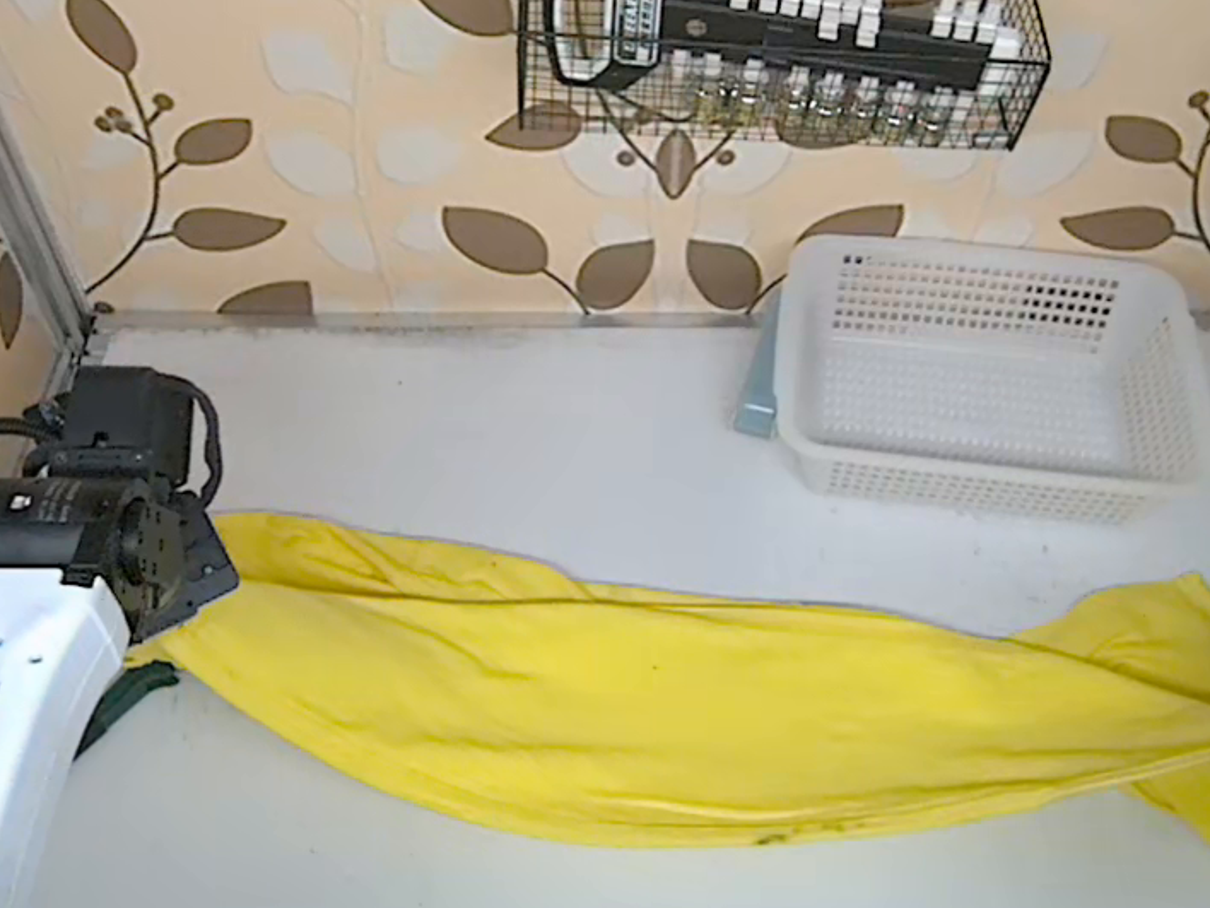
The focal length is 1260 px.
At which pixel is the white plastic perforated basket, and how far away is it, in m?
(1046, 389), 1.180 m
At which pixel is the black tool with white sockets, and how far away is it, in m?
(614, 19), 0.872 m
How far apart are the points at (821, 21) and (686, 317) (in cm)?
45.8
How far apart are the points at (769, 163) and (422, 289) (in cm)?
36.2
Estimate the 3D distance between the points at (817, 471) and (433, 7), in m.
0.489
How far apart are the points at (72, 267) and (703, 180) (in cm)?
61.9
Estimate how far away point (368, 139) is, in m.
1.102
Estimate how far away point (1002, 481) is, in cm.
101.6
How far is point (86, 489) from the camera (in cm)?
55.1
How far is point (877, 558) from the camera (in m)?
1.065
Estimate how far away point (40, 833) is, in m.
0.483
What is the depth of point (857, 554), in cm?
106.5
